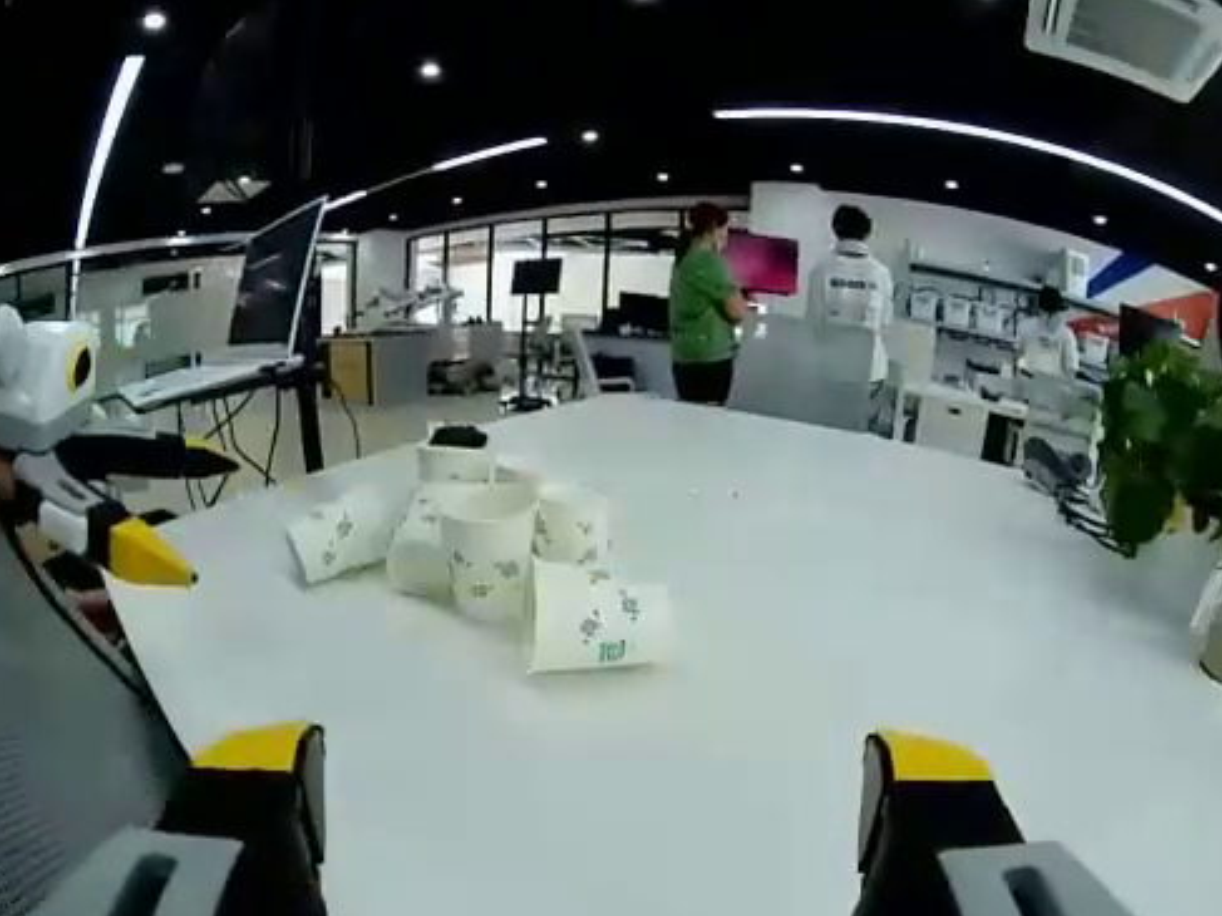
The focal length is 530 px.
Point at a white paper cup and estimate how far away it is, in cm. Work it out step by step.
Pixel: (573, 515)
Opposite edges: (537, 521), (607, 528)
Size in the image = sqrt((607 - 537)^2 + (528 - 521)^2) = 70 px
True size ≈ 5.0 cm
Depth = focal length * true size / size in the image = 530 * 5.0 / 70 = 37.9 cm
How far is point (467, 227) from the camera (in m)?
4.984
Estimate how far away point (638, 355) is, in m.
3.853
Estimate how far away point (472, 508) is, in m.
0.375
